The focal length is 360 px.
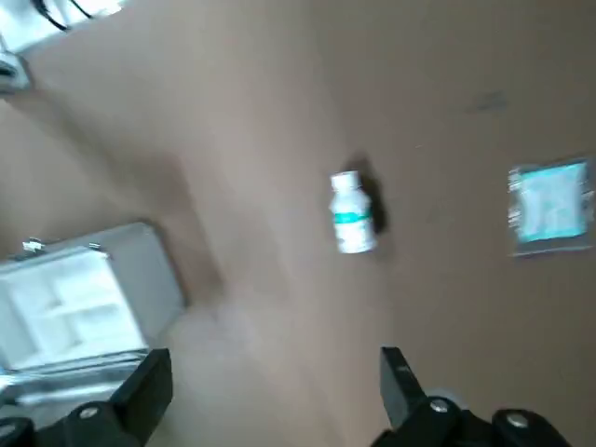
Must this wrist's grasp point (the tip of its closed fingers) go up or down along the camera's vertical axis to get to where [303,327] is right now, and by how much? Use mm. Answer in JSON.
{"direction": "down", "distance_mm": 101}

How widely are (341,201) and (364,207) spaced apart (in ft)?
0.096

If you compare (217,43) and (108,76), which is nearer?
(217,43)

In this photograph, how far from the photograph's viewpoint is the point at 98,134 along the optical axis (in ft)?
1.703

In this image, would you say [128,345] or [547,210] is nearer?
[547,210]

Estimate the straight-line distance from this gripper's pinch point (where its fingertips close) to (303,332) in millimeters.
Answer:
412

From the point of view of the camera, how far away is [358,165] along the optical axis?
46.8 centimetres

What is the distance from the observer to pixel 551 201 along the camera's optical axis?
439 millimetres

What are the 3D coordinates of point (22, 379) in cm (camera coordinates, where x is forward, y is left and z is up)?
(51.2, 39.5, -22.1)

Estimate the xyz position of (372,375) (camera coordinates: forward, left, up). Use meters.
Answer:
(0.552, -0.112, -0.232)

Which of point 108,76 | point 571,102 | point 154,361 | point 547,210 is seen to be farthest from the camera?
point 108,76

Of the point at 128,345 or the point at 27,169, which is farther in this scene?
the point at 27,169

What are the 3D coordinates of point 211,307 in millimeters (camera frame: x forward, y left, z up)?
(568, 138, -131)

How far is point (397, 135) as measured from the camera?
0.449 metres

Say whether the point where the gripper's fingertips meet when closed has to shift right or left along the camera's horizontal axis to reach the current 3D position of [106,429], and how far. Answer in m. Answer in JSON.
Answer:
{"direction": "left", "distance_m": 0.038}

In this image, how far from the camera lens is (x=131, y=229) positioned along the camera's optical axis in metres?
0.500

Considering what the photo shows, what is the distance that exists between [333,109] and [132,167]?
0.301 m

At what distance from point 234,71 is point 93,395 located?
476 millimetres

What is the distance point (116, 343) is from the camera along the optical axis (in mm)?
511

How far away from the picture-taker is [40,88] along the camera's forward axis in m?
0.515

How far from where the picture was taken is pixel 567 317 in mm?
475

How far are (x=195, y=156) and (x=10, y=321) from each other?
0.367m

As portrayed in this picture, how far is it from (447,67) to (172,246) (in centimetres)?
44.5

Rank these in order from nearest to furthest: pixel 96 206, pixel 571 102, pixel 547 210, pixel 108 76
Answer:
pixel 571 102 → pixel 547 210 → pixel 108 76 → pixel 96 206

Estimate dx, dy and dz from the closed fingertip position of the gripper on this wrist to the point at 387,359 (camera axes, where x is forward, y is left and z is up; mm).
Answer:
(-29, -40, 7)

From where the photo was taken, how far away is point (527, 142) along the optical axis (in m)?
0.425

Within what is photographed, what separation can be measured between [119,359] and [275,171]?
0.323 meters
